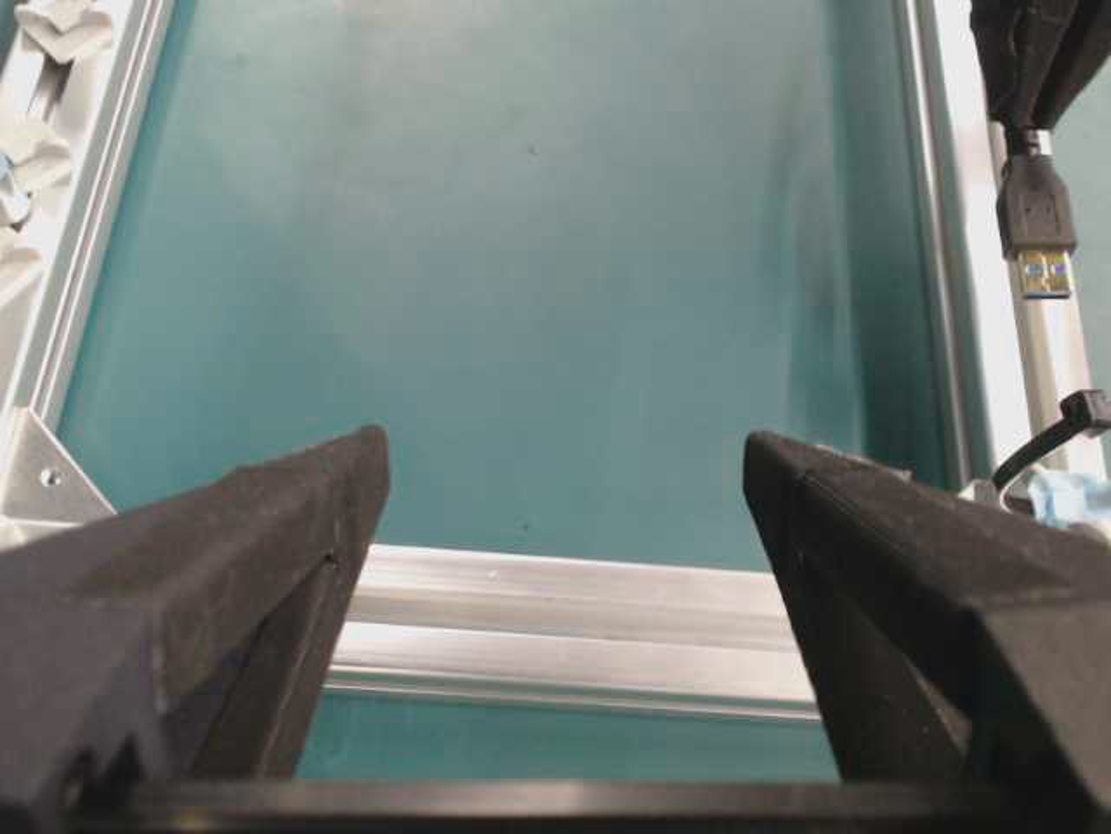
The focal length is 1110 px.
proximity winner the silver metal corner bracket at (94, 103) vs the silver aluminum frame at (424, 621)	the silver aluminum frame
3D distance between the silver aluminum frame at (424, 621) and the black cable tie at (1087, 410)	14.8 cm
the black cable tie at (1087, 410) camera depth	20.7 cm
